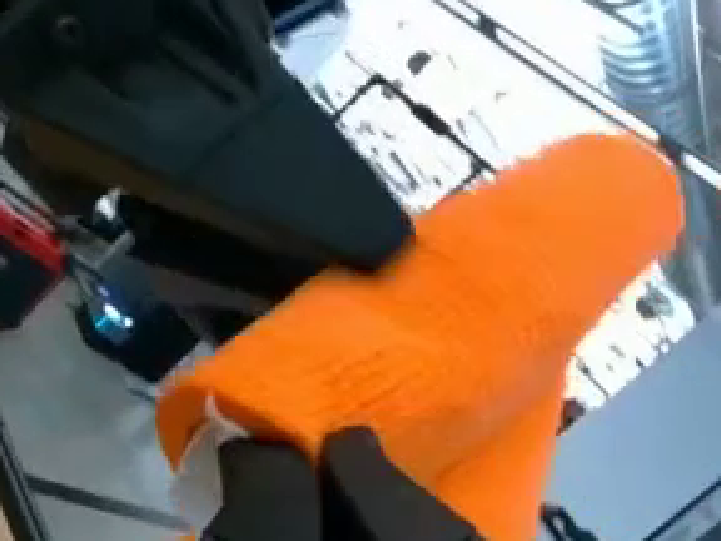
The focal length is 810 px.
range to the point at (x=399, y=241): 14 centimetres
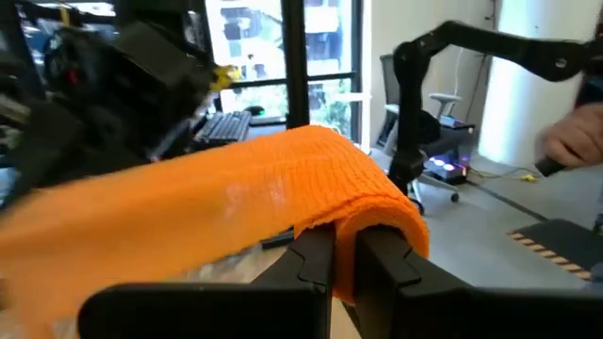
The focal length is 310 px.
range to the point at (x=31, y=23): 83 centimetres
